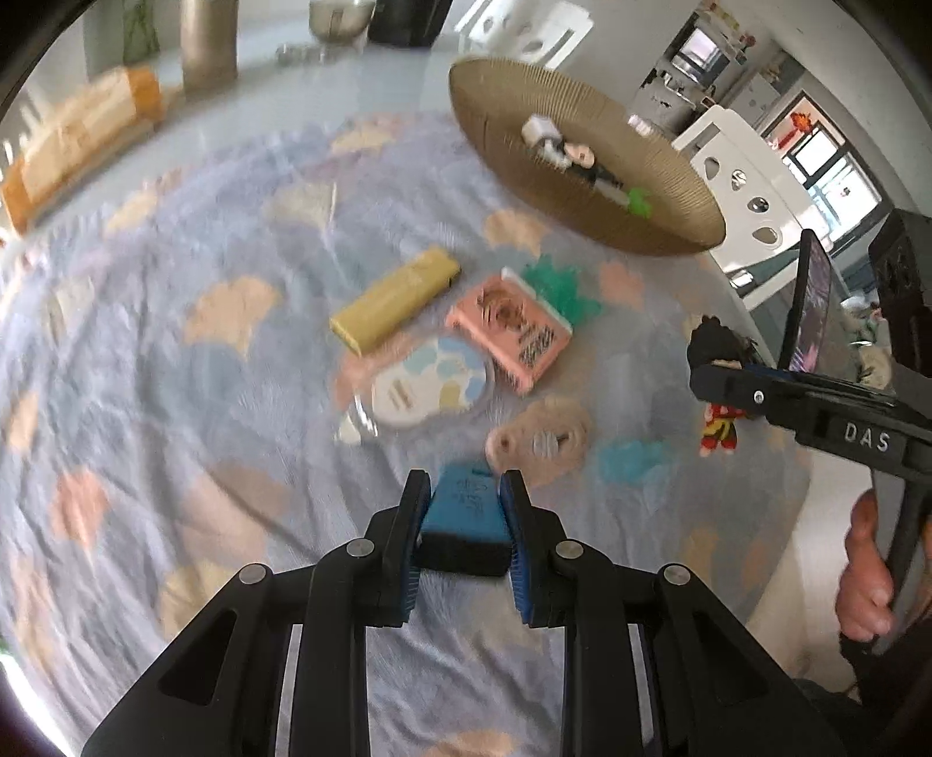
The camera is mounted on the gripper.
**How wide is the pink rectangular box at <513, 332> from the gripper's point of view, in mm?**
Roughly 57 mm.

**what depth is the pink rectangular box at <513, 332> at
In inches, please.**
It's roughly 7.0 in from the lens.

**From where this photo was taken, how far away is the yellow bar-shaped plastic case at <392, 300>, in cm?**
17.4 cm from the camera.

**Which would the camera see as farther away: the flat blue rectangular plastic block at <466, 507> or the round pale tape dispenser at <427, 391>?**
The round pale tape dispenser is farther.

